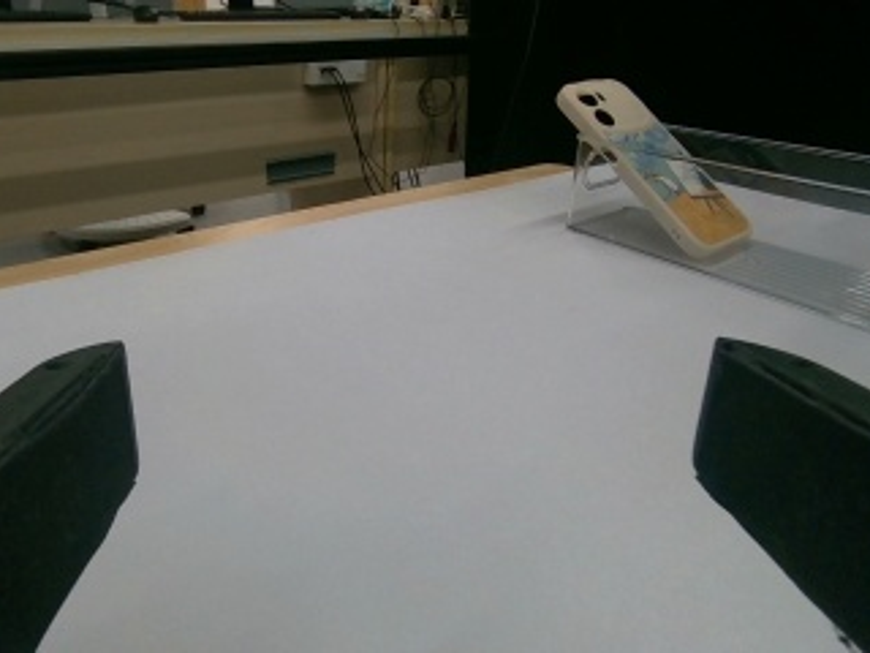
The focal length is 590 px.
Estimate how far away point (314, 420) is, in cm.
25.7
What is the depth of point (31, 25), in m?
1.204
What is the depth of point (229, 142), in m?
1.496
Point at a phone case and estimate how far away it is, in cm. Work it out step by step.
Position in the image: (705, 224)
Endpoints: (578, 82), (727, 248)
Apparent size = √((727 - 578)² + (248 - 82)²) = 223 px
Real size ≈ 17.0 cm
Depth = focal length × real size / apparent size = 590 × 17.0 / 223 = 45.0 cm
